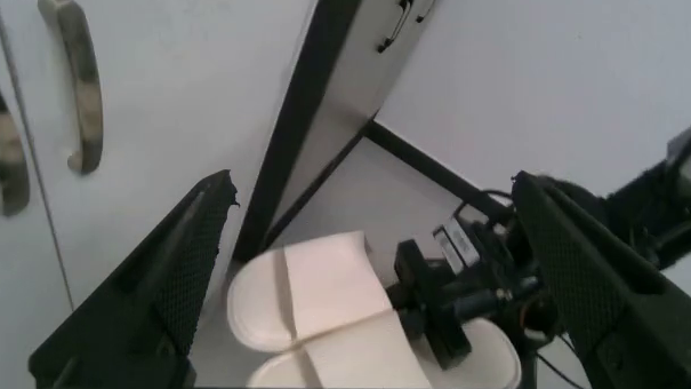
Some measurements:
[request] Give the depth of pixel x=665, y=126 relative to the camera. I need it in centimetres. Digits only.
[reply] 114.2
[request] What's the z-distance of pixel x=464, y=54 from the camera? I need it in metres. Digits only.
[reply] 1.231
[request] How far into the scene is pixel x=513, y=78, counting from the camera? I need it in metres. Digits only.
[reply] 1.227
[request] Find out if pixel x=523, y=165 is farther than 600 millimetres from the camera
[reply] Yes.
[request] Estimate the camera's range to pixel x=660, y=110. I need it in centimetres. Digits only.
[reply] 112.5
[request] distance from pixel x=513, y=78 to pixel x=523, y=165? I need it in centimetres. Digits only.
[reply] 32.0
